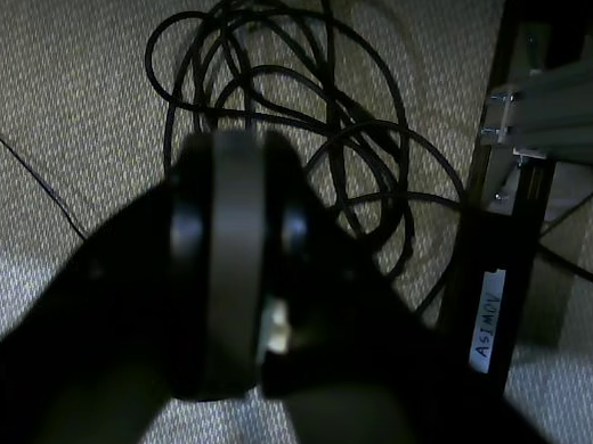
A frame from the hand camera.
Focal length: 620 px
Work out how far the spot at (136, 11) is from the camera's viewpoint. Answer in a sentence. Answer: The distance between the camera and the spot at (136, 11) comes out to 748 mm.
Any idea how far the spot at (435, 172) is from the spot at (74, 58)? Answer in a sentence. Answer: Measured point to point, the spot at (435, 172) and the spot at (74, 58) are 466 mm apart.
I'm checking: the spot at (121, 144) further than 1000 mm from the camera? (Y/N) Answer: N
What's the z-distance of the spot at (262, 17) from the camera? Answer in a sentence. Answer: The spot at (262, 17) sits 739 mm from the camera.
